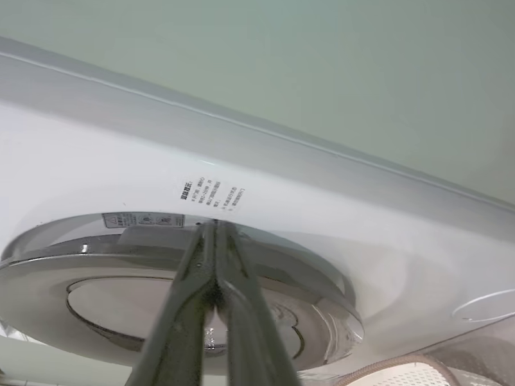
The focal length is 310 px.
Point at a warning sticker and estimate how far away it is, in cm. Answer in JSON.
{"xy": [207, 191], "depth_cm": 26.2}
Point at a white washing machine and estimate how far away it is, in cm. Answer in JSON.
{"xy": [38, 167], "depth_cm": 25.6}
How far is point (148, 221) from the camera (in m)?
0.294
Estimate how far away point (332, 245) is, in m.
0.311
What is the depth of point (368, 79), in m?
0.214
